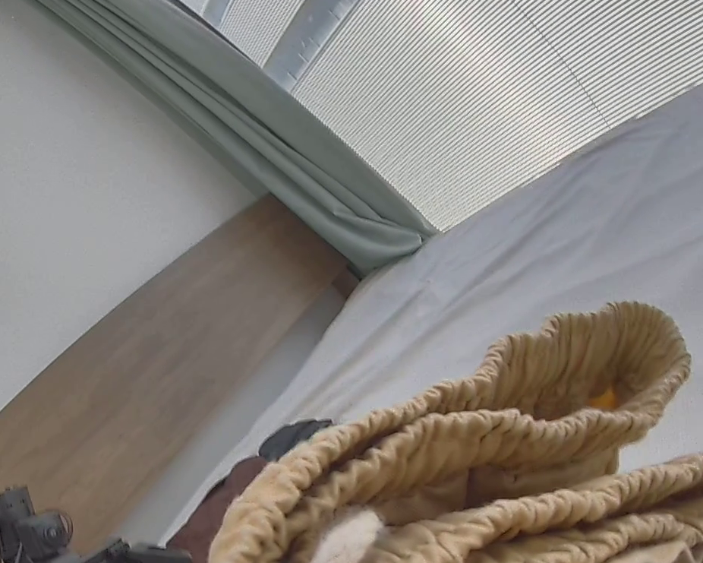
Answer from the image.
Along the camera's viewing axis, point (x=419, y=160) is 49.2in out.
Along the camera's viewing axis, point (x=575, y=184) is 29.9in out.
Along the camera's viewing axis, point (x=445, y=298) is 28.5in out.
Along the camera's viewing axis, point (x=13, y=197) is 36.9in out.
Along the camera's viewing axis, point (x=345, y=146) is 49.8in out.
Along the camera's viewing axis, point (x=543, y=165) is 43.3in out.
From where the picture was taken, point (x=78, y=277) is about 37.2in away.
